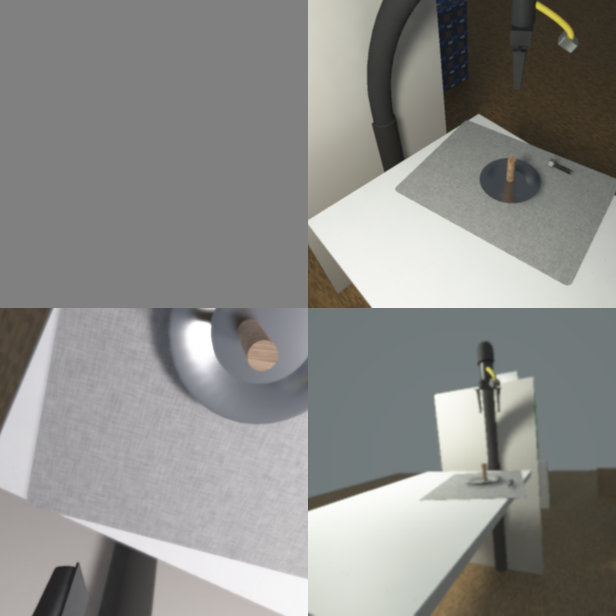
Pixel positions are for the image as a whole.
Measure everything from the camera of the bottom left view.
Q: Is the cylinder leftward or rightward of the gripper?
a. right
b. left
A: a
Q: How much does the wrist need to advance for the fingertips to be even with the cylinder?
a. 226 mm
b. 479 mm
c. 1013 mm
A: a
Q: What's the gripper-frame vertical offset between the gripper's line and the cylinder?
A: up 10 mm
